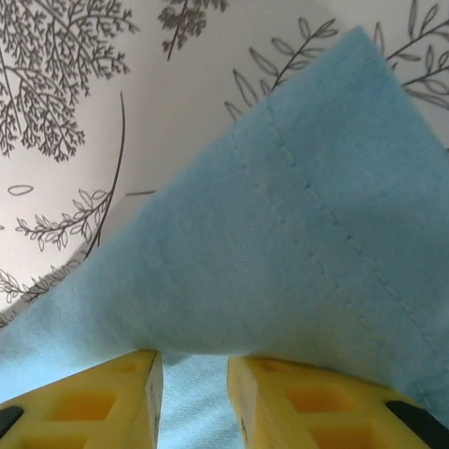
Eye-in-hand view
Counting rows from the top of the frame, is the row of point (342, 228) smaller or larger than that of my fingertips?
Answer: Smaller
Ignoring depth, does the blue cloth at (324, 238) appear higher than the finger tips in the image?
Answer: Yes
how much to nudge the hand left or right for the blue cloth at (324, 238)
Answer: Right: 2.2 cm
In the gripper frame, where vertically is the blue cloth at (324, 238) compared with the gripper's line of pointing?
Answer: Up: 4.0 cm
